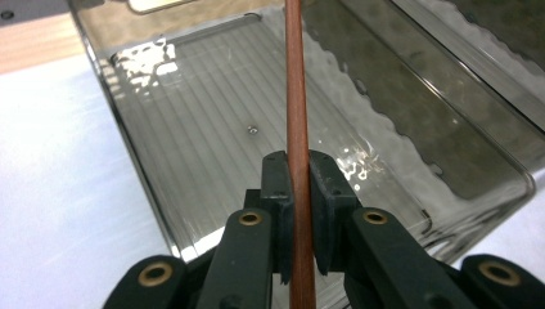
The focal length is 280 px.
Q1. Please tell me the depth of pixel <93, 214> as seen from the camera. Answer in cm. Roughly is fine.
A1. 18 centimeters

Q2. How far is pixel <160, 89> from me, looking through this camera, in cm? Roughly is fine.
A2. 23 centimeters

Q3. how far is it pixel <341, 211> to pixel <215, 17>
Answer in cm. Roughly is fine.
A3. 26 centimeters

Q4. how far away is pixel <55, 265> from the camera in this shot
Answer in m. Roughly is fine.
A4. 0.16 meters

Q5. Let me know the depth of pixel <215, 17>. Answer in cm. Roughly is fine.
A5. 27 centimeters

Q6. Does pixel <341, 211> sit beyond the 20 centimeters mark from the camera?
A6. no

